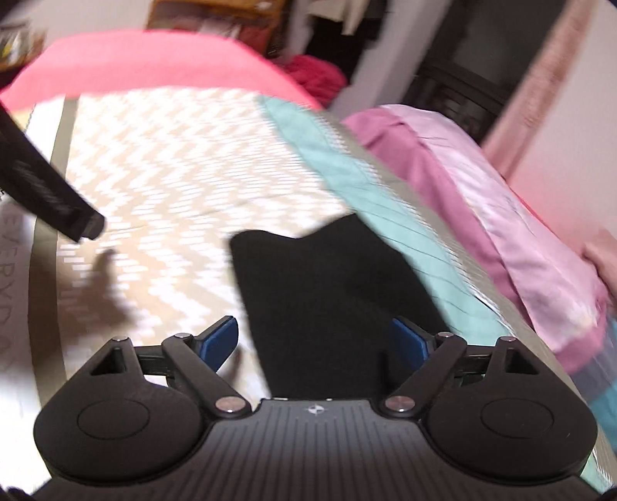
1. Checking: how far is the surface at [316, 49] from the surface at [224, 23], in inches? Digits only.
26
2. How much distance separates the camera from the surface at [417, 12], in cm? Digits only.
117
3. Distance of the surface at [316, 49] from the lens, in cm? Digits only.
158
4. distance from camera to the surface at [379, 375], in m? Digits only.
0.17
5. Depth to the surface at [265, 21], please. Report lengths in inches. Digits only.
48
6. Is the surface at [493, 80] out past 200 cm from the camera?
Nope.
